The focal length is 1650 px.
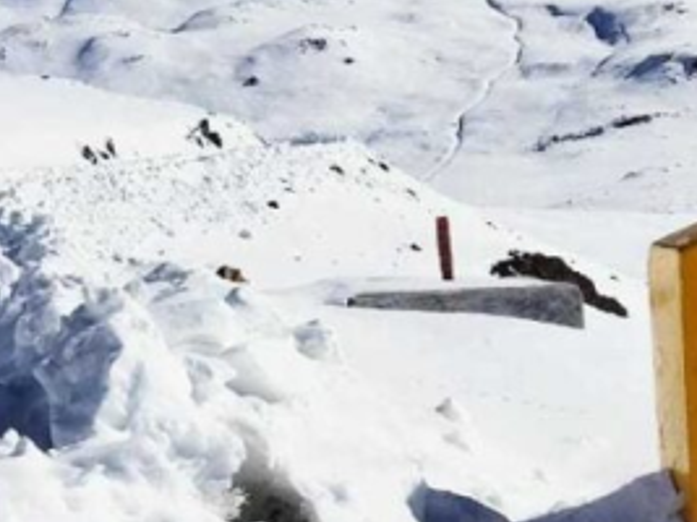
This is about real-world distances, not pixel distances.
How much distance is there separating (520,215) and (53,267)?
30325 mm

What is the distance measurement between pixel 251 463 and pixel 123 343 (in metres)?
0.56

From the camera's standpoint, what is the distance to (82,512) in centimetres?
427

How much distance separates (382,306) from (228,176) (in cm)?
1619

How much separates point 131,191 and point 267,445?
20384 millimetres

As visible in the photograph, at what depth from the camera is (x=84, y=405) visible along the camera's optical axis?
16.5ft

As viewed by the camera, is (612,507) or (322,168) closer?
(612,507)

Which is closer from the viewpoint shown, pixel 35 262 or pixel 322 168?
pixel 35 262

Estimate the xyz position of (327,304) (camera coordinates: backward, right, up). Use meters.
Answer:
(-10.99, -0.14, -0.29)

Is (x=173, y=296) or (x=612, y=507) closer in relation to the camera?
(x=612, y=507)

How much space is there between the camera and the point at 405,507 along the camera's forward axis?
5.62 meters

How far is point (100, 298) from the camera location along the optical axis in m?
5.97

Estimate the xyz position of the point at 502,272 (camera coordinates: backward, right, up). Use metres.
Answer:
(-18.57, 1.68, -0.13)

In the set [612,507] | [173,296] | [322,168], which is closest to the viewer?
[612,507]

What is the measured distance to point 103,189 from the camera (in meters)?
25.9

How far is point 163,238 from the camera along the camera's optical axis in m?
17.5

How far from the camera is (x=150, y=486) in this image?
15.2 feet

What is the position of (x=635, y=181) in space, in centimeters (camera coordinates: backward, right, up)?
(-7566, 1271, 356)

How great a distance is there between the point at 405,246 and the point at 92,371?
16.2 metres

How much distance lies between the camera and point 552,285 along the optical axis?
11.0 meters

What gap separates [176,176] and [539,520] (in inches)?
869

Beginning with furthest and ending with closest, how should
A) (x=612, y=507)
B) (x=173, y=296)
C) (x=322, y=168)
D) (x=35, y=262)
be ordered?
(x=322, y=168) → (x=35, y=262) → (x=173, y=296) → (x=612, y=507)

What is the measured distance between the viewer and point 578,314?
1099 centimetres
